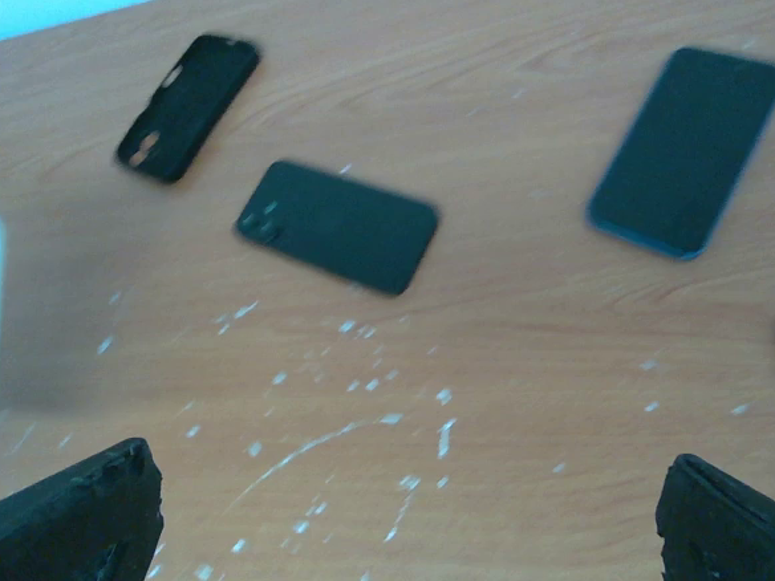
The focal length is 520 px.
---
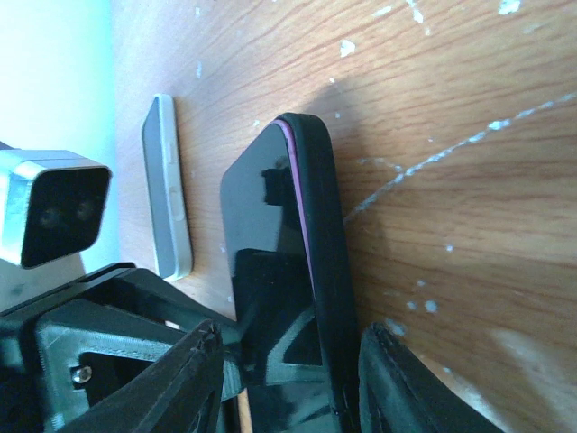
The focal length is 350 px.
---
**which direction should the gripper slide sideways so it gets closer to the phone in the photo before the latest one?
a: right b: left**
a

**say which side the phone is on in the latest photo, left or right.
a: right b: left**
b

